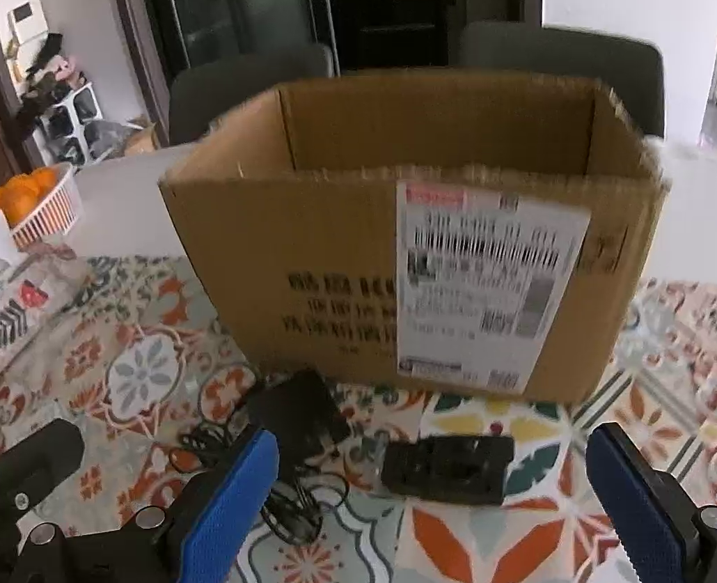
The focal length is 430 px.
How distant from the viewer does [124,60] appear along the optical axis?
147.9 cm

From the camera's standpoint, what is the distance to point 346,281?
0.683ft

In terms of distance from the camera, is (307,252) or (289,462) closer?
(307,252)

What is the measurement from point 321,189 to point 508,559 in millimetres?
201

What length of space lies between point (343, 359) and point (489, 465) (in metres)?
0.106

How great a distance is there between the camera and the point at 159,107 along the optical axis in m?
1.644

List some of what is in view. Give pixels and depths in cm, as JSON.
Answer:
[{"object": "adapter", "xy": [297, 414], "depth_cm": 23.9}]

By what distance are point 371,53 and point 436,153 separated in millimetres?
3228

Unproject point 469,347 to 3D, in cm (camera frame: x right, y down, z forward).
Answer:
(5.7, 2.9, 21.7)

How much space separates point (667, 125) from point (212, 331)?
1524 millimetres

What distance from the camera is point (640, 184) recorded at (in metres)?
0.131

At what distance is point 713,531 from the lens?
0.049 metres

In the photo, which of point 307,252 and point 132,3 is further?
point 132,3

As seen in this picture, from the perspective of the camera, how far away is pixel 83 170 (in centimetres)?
78.4

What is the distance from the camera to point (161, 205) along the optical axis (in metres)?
0.540

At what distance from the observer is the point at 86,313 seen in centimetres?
40.5

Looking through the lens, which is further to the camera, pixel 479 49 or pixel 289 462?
pixel 479 49

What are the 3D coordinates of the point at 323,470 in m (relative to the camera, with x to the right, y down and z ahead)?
(-0.024, 0.105, 0.240)
